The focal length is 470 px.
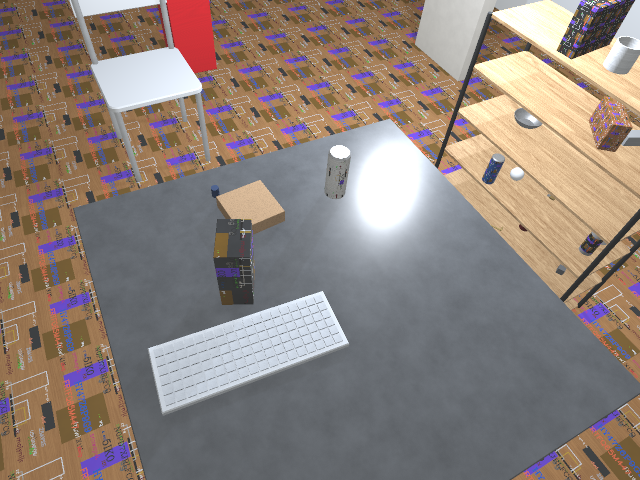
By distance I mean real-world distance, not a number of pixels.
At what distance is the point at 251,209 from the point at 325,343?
364 millimetres

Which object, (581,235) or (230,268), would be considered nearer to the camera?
(230,268)

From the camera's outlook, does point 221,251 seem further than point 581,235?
No

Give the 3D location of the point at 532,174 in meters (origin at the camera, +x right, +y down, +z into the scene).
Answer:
(0.796, -0.245, 1.748)

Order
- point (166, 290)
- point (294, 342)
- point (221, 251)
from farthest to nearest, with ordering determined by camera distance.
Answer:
point (166, 290) → point (294, 342) → point (221, 251)

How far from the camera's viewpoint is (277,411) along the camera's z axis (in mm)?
828

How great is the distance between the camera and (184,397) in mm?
815

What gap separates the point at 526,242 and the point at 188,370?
170.6cm

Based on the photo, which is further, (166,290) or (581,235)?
(581,235)

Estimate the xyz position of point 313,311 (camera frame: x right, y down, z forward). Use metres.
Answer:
(-0.013, 0.144, 0.940)

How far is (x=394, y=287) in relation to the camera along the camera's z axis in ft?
3.31

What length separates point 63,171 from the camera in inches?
96.61

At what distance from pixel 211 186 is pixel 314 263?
321 millimetres

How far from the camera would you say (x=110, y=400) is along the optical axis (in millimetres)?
1735

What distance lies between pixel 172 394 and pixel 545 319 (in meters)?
0.76

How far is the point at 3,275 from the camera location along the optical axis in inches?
80.21

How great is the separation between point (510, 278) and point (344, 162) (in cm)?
45.6

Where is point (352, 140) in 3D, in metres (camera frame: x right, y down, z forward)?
(0.091, -0.280, 1.311)

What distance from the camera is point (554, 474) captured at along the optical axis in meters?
1.68

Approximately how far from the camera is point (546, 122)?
1613 mm

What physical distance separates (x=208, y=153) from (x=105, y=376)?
1.26 metres

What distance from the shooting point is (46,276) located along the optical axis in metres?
2.05

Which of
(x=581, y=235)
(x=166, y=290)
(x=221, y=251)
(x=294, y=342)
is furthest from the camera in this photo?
(x=581, y=235)
